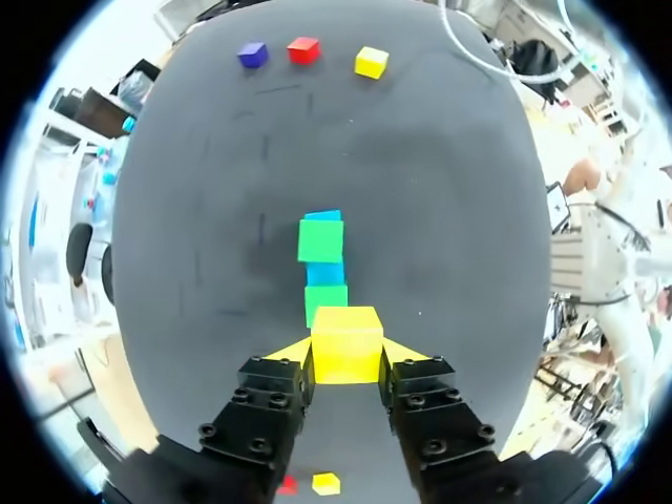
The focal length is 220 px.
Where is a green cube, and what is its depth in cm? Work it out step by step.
Location: (320, 236)
Edge pixels: (298, 240), (342, 242)
Span in pixels = √((342 - 298)² + (242 - 240)²) = 44 px
Real span ≈ 3.1 cm
Depth = focal length · real span / span in pixels = 220 · 3.1 / 44 = 15.5 cm
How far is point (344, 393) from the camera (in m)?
0.213
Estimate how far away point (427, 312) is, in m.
0.214
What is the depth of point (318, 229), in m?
0.152
